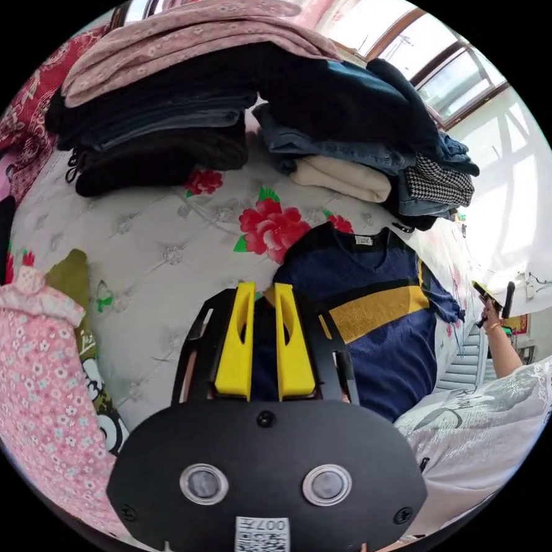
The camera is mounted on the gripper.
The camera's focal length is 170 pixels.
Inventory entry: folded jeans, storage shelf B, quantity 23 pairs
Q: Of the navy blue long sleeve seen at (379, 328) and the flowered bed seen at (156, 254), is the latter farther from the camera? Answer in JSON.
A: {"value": false}
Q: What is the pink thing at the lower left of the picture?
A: A pink floral garment
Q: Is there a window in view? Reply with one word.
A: Yes
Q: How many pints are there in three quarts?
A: There are six pints in three quarts.
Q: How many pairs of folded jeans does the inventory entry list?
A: The entry lists 23 pairs of folded jeans.
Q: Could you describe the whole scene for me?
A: A black gripper with yellow fingers is held over a pale, flower-patterned bed covering with clothes on it. Folded garments are stacked toward the back, and a navy top with a mustard band is spread out near the gripper. Bright light comes in from a window at the upper right, and someone's arm is visible on the right side.
